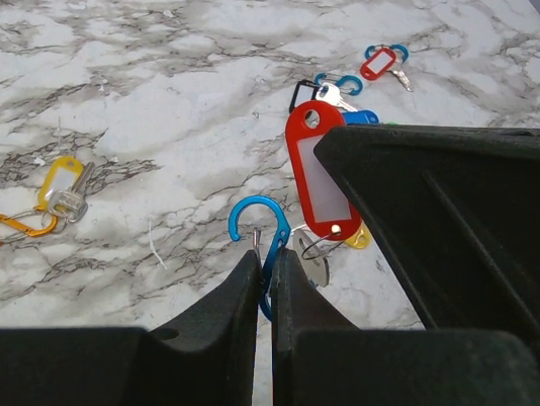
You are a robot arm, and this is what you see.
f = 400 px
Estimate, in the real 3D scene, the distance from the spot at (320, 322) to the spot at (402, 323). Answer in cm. Around 26 centimetres, point to point.
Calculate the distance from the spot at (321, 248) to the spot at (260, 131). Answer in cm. 12 centimetres
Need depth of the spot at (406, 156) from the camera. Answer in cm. About 11 centimetres from the camera.
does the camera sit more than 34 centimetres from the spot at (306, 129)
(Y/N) N
